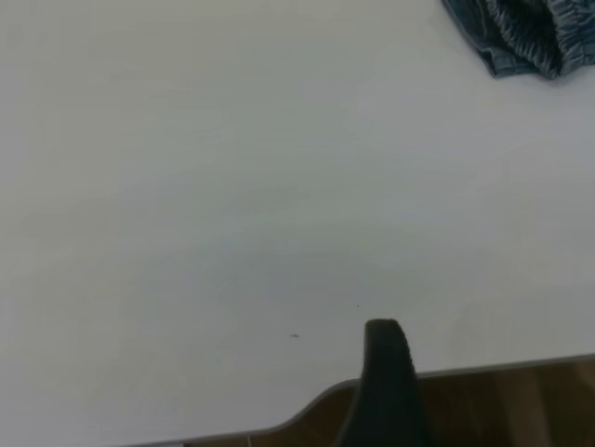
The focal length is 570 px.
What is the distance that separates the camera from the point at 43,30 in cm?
49.1

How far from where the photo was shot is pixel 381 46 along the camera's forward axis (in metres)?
0.48

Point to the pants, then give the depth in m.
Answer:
[521,32], 0.460 m

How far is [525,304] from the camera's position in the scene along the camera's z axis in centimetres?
41.0

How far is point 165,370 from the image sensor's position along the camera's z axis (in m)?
0.41

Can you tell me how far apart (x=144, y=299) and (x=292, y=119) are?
0.593 ft

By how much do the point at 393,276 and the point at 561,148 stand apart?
0.17m

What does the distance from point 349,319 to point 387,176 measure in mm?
116

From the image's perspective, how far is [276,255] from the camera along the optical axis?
427 millimetres

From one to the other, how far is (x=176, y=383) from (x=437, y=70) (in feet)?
1.04

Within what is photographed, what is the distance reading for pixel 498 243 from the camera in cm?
42.4

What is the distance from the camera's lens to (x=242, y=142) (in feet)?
1.49

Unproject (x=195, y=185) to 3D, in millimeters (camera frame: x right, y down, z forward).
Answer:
(-85, -35, 446)

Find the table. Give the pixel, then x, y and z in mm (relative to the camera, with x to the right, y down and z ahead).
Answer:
(233, 186), at (-55, -34, 444)

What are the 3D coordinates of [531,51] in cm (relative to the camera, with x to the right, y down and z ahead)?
(18.1, -14.2, 45.9)

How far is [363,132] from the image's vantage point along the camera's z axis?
0.46 meters
